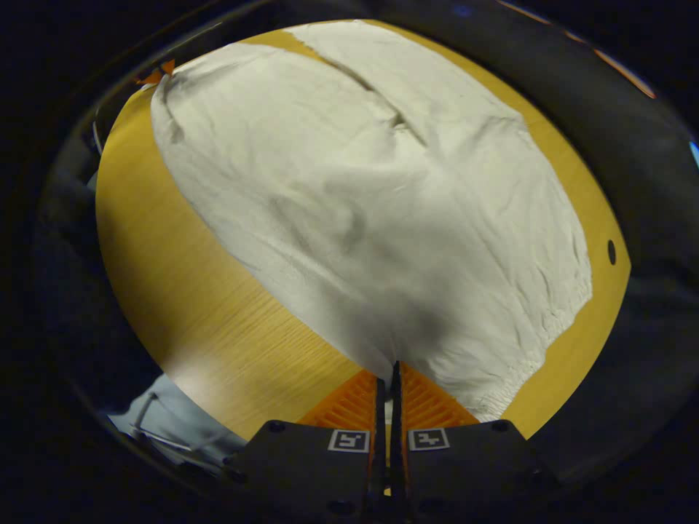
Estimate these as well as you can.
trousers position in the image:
[370, 218]
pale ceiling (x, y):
Not in view.
